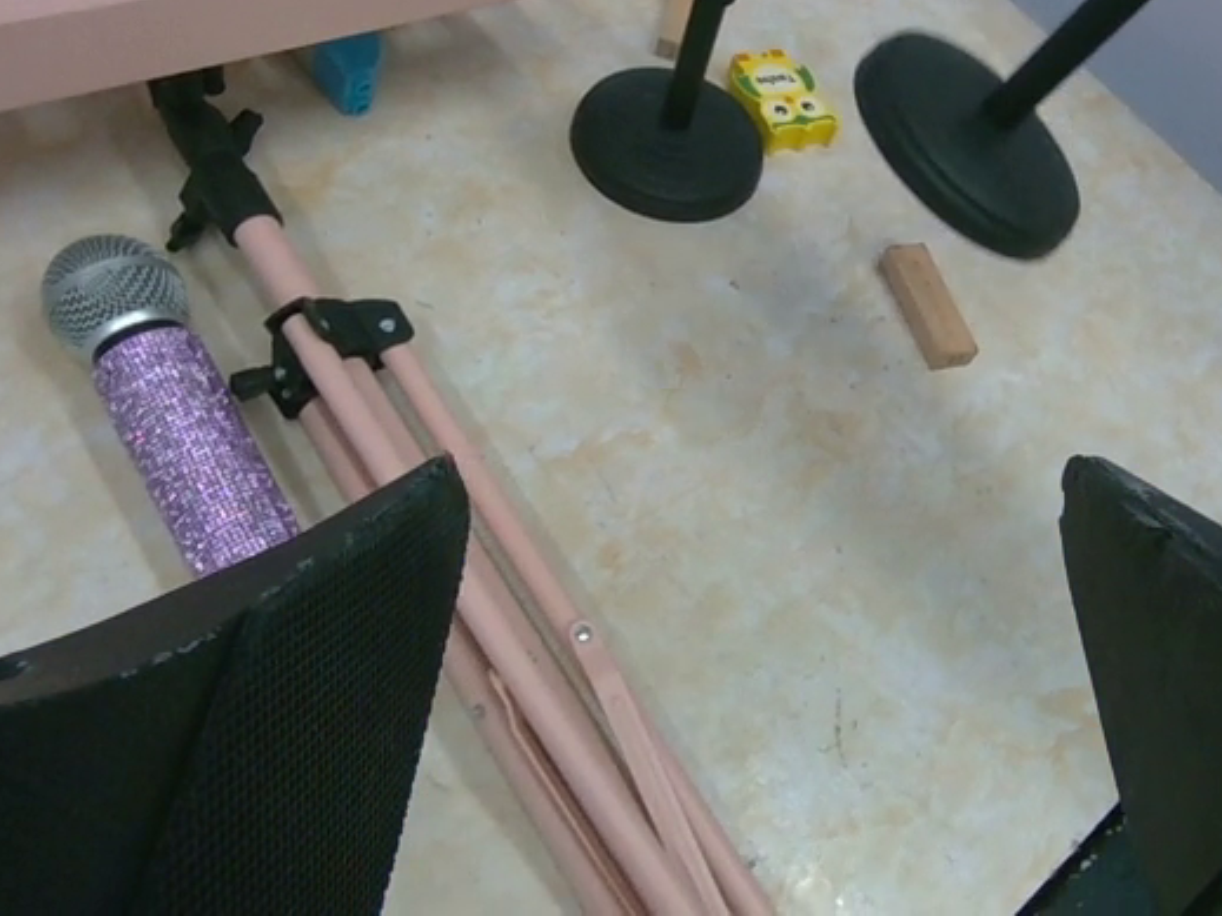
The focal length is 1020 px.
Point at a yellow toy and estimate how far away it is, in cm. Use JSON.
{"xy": [780, 97], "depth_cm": 61.1}
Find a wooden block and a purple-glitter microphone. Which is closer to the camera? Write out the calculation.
Wooden block: at (926, 302), depth ≈ 55.4 cm
Purple-glitter microphone: at (187, 434), depth ≈ 37.2 cm
Comparison: 37.2 < 55.4
Answer: purple-glitter microphone
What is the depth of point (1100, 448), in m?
0.548
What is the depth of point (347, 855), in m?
0.105
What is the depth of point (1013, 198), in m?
0.383
